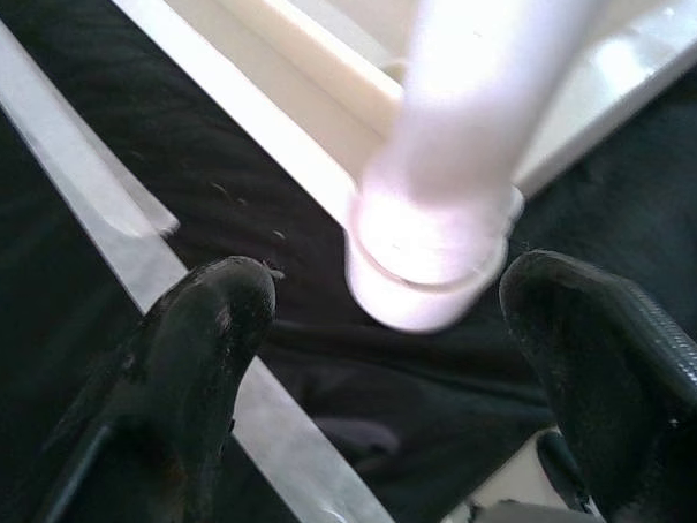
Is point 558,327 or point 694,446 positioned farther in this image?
point 558,327

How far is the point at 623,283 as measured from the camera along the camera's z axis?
72 mm

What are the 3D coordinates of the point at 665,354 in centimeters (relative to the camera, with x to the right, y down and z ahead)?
(4.3, 1.2, 6.2)

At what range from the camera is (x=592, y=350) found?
0.241 feet

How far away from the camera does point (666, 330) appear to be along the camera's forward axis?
0.209 ft

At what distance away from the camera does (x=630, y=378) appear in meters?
0.065

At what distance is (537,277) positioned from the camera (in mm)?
87

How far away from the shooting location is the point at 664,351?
0.204 ft

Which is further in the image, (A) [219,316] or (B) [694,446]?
(A) [219,316]

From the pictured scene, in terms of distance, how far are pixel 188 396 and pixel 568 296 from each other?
0.062 metres

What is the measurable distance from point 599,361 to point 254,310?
0.201ft

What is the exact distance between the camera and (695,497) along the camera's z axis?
0.184 ft

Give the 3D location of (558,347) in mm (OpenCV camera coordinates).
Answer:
(38, 16, 85)

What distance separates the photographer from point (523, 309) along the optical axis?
9.4cm

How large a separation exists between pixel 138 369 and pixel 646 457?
69 mm

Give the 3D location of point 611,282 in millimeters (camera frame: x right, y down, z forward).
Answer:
(41, 3, 72)

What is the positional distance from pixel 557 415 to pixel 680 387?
1.08 inches

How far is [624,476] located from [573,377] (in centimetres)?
1.8

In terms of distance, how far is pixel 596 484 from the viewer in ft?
0.235

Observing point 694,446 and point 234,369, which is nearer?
point 694,446

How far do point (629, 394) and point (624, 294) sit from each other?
15 mm
